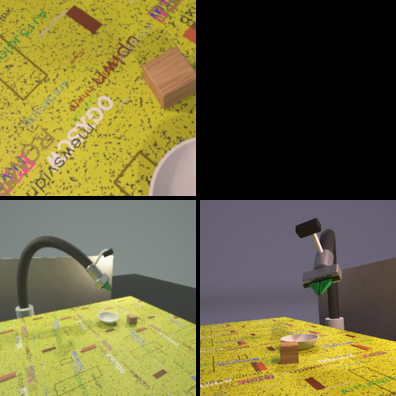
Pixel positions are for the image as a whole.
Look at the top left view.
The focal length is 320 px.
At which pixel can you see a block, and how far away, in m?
[170,78], 0.293 m

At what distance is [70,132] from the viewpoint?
336mm

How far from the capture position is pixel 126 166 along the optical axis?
0.31m

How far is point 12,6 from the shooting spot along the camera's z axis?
412mm

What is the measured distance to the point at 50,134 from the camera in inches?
13.39

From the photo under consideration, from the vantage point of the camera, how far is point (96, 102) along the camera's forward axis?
34.2 centimetres
